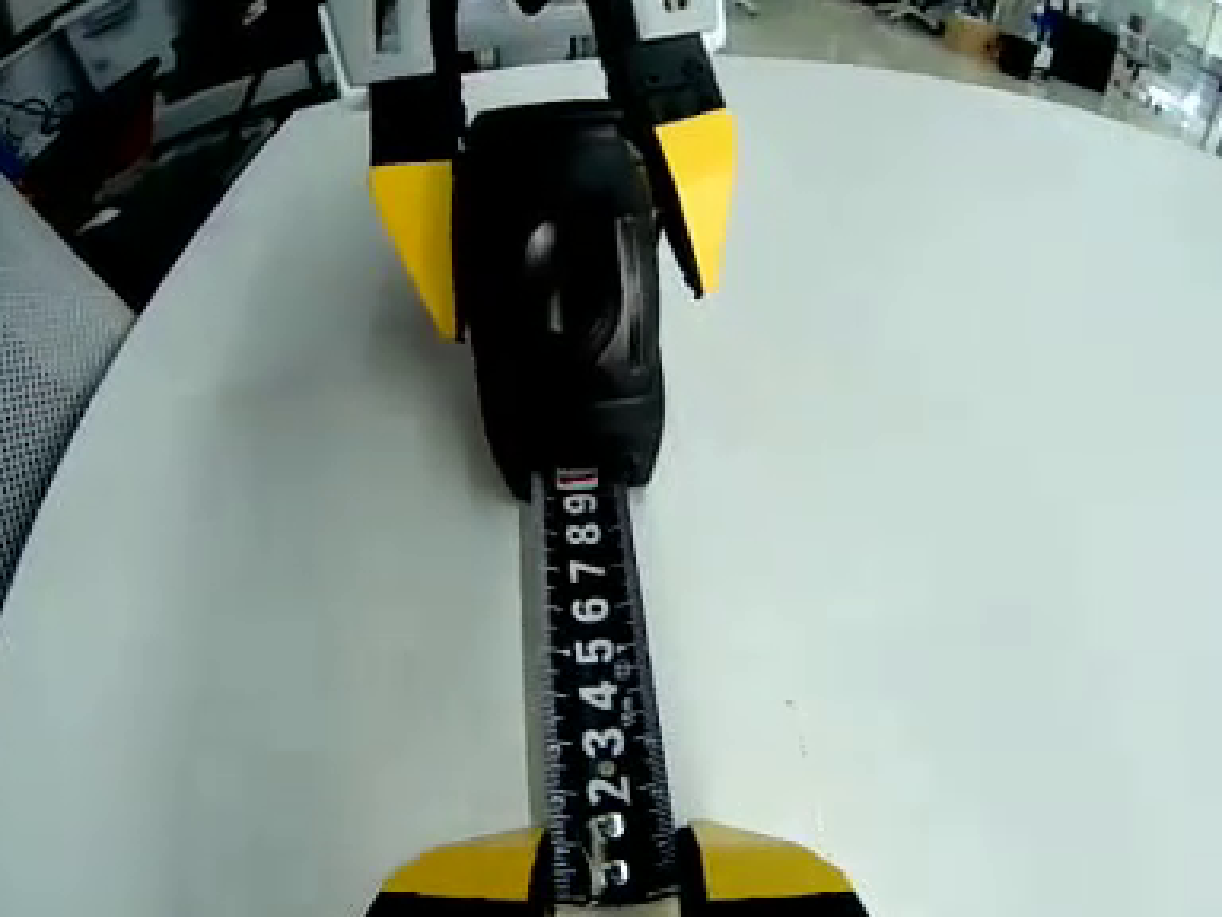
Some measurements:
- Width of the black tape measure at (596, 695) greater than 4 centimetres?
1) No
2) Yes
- 1
